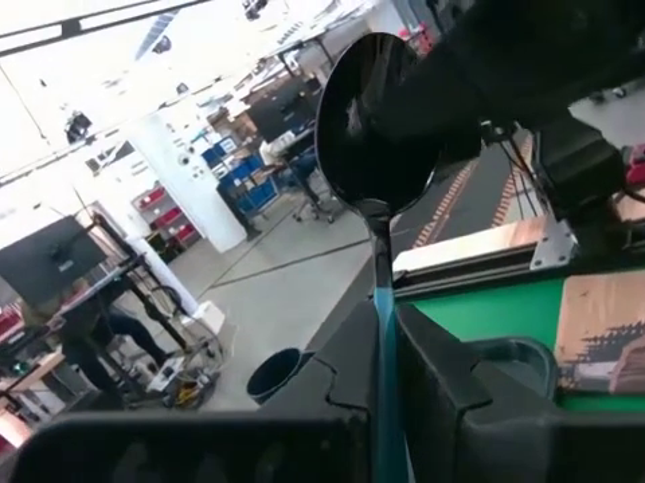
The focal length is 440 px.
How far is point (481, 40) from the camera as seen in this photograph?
0.467 ft

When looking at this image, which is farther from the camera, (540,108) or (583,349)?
(583,349)

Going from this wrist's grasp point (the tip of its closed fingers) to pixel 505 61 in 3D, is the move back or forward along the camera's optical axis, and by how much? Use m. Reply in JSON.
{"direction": "forward", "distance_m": 0.033}

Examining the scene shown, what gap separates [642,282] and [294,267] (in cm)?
374.3

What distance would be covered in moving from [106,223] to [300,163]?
2188mm

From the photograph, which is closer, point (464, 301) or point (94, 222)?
point (464, 301)

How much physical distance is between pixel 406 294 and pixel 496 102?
0.586 metres

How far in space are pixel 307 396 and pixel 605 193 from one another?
0.520 m

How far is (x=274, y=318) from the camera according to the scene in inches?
134.77

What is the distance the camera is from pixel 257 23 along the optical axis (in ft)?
17.678

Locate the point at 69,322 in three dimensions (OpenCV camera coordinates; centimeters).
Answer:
(-167.3, 53.9, 294.8)

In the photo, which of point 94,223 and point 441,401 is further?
point 94,223

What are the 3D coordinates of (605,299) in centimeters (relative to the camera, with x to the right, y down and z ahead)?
(30.3, 6.3, 44.7)

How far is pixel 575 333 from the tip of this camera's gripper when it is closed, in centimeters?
41.9

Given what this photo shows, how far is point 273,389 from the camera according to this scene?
56.3 cm

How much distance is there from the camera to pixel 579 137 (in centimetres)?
45.9

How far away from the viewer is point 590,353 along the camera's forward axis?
0.408m

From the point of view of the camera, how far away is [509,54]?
140 millimetres

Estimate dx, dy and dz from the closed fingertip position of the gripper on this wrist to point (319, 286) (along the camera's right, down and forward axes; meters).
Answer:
(-0.037, 0.329, 3.279)

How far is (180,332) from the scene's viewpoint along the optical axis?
141.76 inches

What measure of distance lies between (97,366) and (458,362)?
3.511 m

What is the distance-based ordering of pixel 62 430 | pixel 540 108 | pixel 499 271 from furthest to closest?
pixel 499 271 > pixel 540 108 > pixel 62 430

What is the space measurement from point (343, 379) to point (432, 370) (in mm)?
15

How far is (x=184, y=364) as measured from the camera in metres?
3.248

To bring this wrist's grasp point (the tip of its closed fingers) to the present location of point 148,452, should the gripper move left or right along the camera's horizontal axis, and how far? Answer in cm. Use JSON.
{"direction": "left", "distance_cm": 3.0}

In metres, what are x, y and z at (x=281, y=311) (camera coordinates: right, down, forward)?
(-0.316, 0.553, 3.433)

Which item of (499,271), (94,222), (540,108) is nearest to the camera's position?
(540,108)
